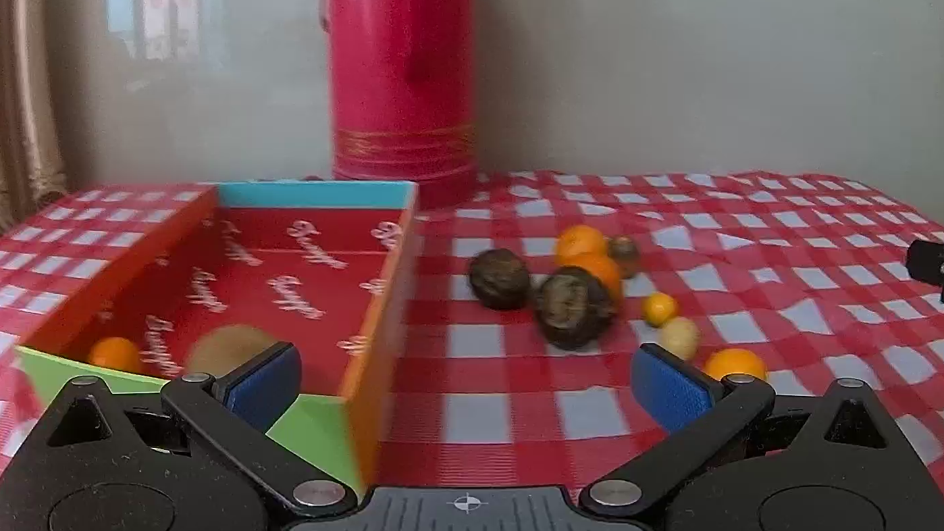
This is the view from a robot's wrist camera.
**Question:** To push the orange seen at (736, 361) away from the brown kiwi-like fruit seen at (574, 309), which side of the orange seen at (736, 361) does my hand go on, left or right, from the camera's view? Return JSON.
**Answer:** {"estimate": "left"}

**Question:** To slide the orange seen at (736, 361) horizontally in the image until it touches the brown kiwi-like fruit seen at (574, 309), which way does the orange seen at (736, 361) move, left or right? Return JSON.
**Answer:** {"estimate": "left"}

